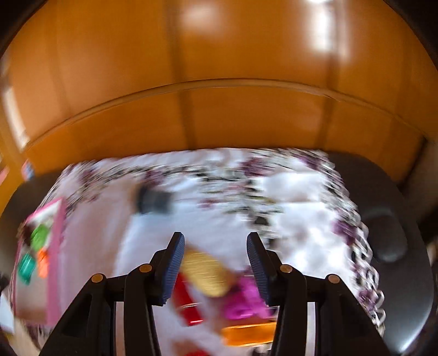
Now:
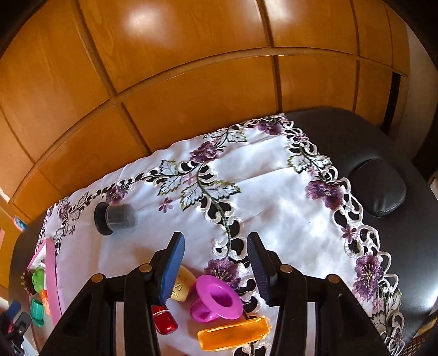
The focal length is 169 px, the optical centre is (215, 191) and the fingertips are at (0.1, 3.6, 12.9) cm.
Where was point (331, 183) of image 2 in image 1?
[352, 225]
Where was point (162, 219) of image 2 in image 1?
[201, 216]
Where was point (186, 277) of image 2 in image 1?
[223, 276]
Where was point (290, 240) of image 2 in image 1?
[313, 263]
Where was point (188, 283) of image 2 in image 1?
[226, 282]
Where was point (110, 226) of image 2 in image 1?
[143, 208]
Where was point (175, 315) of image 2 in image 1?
[203, 311]
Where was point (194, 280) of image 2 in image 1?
[231, 280]
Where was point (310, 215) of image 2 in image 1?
[331, 246]
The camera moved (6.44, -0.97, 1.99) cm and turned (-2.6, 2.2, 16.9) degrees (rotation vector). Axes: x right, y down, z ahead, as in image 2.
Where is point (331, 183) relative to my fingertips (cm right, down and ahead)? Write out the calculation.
Same point in image 1: (352, 225)
Lens distortion: too large to triangulate
Estimated depth ≈ 21.9 cm
Right of the camera ≈ 18.2 cm
Down from the camera ≈ -1.2 cm
From the fingertips = (right, down, depth) - fingertips = (18.2, -1.2, 21.9) - (0.1, 3.6, 12.9) = (18.1, -4.8, 9.0) cm
Between the fingers? no
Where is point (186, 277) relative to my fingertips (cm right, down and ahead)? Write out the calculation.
Same point in image 1: (223, 276)
Lens distortion: too large to triangulate
Estimated depth ≈ 17.0 cm
Right of the camera ≈ -3.3 cm
Down from the camera ≈ 9.6 cm
From the fingertips = (right, down, depth) - fingertips = (-3.3, 9.6, 17.0) - (0.1, 3.6, 12.9) = (-3.4, 6.0, 4.1) cm
Between the fingers? no
